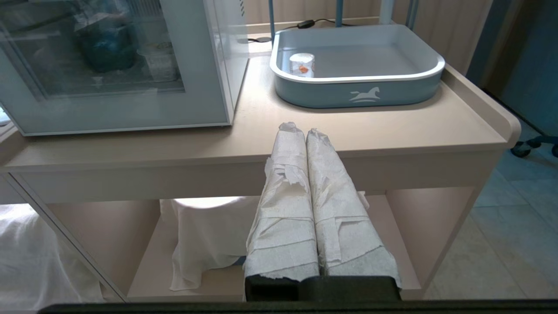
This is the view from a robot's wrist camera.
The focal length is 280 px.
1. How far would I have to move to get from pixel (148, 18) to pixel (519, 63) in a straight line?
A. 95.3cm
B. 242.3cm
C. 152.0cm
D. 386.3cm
B. 242.3cm
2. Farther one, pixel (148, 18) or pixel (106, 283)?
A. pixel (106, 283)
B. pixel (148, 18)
A. pixel (106, 283)
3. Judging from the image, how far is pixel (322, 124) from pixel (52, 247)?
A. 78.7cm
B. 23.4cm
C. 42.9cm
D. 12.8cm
A. 78.7cm
